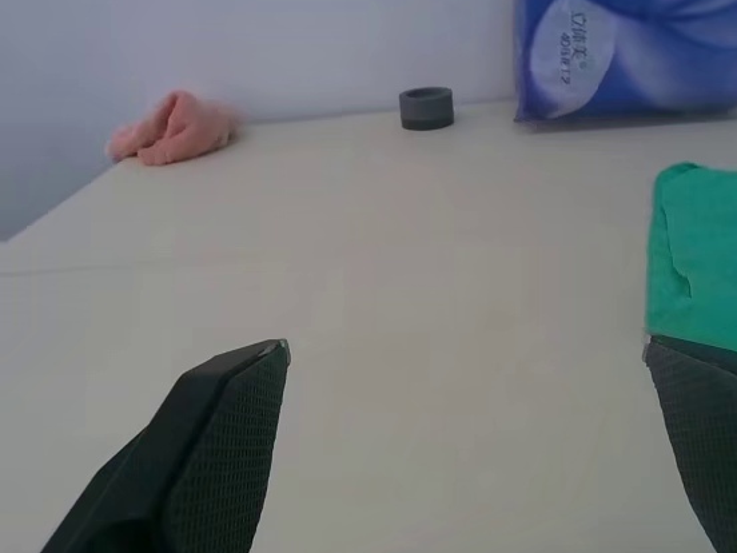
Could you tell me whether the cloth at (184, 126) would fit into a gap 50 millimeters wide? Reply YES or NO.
NO
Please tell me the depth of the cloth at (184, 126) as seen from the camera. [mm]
579
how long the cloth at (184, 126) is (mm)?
154
